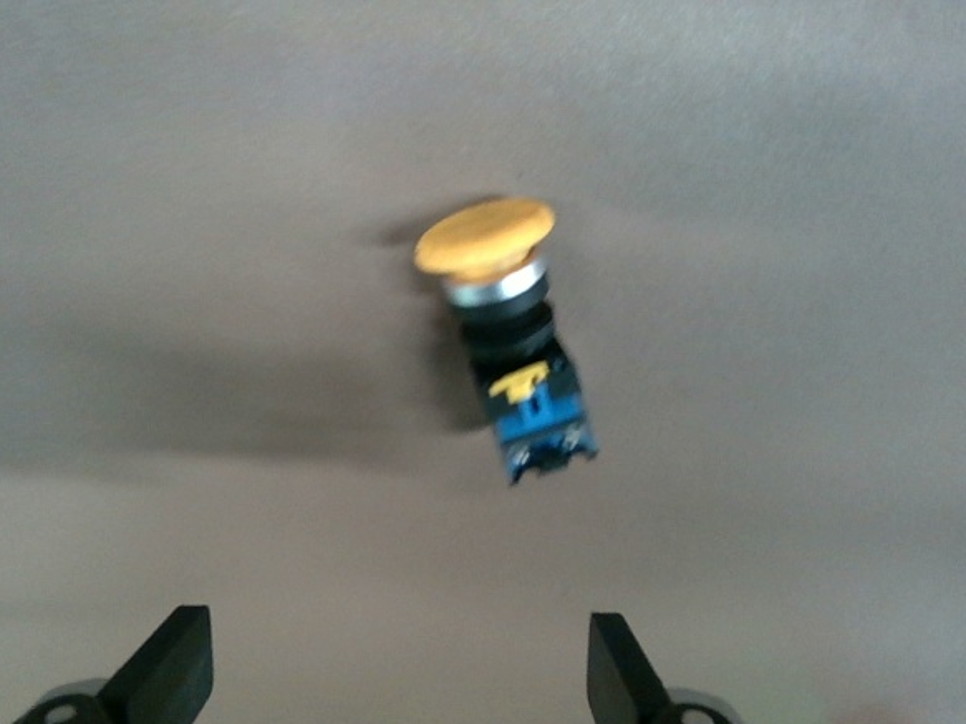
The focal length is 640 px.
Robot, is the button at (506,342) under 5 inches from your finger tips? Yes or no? yes
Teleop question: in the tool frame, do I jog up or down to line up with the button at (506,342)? up
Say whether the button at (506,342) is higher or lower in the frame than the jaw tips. higher
